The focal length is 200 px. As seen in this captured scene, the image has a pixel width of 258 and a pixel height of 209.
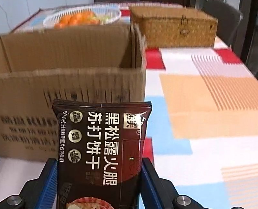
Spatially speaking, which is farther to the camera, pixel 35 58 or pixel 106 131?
pixel 35 58

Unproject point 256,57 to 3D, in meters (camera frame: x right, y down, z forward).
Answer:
(1.231, -0.438, 1.585)

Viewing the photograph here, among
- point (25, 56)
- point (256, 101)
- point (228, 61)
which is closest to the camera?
point (25, 56)

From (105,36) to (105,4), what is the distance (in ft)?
2.94

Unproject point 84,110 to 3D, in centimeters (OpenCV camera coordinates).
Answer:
(-2.6, 0.4, 11.4)

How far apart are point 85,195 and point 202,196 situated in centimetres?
19.0

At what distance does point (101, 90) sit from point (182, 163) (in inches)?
6.66

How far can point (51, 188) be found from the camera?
0.297 ft

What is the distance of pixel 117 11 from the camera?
2.049 ft

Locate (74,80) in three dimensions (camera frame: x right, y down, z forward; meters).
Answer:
(-0.046, -0.021, 0.166)

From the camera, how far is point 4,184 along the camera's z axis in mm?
226

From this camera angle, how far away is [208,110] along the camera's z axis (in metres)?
0.36

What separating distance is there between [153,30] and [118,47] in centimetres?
25.9

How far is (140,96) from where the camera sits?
7.01 inches

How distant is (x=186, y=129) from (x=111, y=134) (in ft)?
0.77

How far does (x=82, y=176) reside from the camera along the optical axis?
4.09 inches

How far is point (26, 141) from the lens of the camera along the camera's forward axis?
0.23 meters

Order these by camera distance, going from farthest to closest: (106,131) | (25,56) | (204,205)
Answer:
1. (25,56)
2. (204,205)
3. (106,131)

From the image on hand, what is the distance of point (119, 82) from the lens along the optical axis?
16.9 centimetres

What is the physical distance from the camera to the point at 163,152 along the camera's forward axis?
0.28m

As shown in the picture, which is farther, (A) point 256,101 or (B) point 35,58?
(A) point 256,101

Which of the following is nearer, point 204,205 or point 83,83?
point 83,83

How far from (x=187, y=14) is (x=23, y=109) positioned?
530mm
